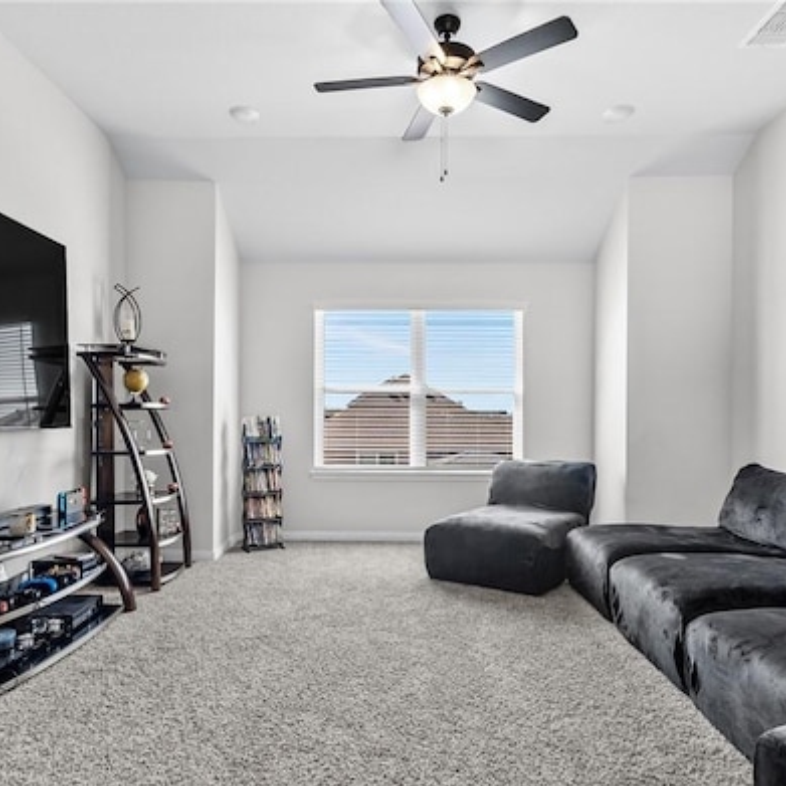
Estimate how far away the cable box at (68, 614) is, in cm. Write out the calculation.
Edges: (48, 620), (100, 596)
Real span: about 25.6 cm
Apparent span = sqrt((100 - 48)^2 + (620 - 596)^2) = 57 px
Focal length: about 650 px
Distance = focal length * real span / apparent span = 650 * 25.6 / 57 = 291.9 cm
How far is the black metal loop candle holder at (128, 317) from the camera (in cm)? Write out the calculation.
Edges: (128, 286), (128, 345)
Real span: about 36.5 cm
Apparent span = 345 - 286 = 59 px
Distance = focal length * real span / apparent span = 650 * 36.5 / 59 = 402.1 cm
